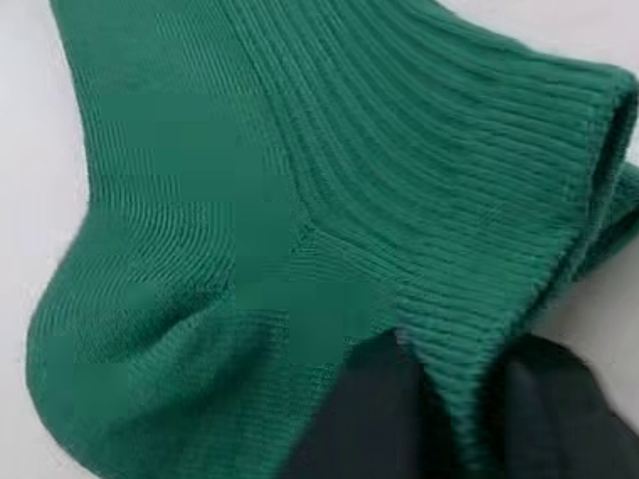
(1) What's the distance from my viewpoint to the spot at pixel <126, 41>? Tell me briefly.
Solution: Somewhere near 16.5cm.
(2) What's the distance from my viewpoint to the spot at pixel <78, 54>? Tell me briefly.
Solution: Somewhere near 17.0cm.
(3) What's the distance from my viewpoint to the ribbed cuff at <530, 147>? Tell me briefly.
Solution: Somewhere near 9.3cm.
